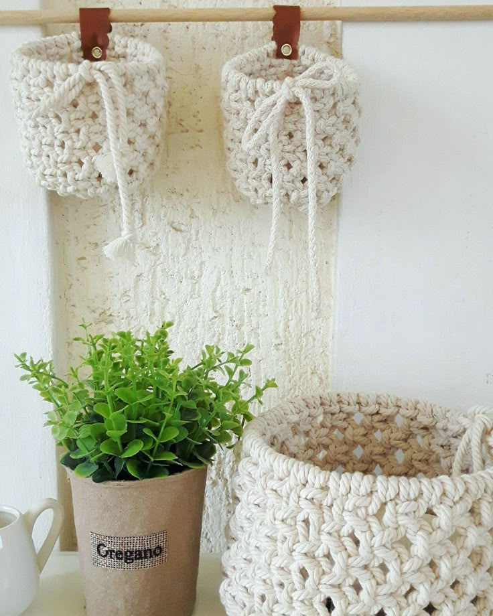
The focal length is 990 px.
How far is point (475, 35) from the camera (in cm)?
83.1
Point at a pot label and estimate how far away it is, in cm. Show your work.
Pixel: (128, 551)
Opposite edges: (91, 552), (167, 550)
Apparent size = √((167 - 91)² + (552 - 550)²) = 76 px
Real size ≈ 5.7 cm
Distance = focal length × real size / apparent size = 990 × 5.7 / 76 = 74.2 cm
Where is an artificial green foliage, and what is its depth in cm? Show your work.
Pixel: (144, 404)
Opposite edges: (21, 378), (260, 402)
Apparent size = √((260 - 21)² + (402 - 378)²) = 240 px
Real size ≈ 18.4 cm
Distance = focal length × real size / apparent size = 990 × 18.4 / 240 = 75.9 cm
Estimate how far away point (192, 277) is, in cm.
88.8
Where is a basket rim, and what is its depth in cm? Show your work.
Pixel: (75, 66)
Opposite edges: (12, 53), (162, 55)
Apparent size = √((162 - 12)² + (55 - 53)²) = 150 px
Real size ≈ 11.8 cm
Distance = focal length × real size / apparent size = 990 × 11.8 / 150 = 77.9 cm
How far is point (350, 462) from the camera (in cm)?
85.2
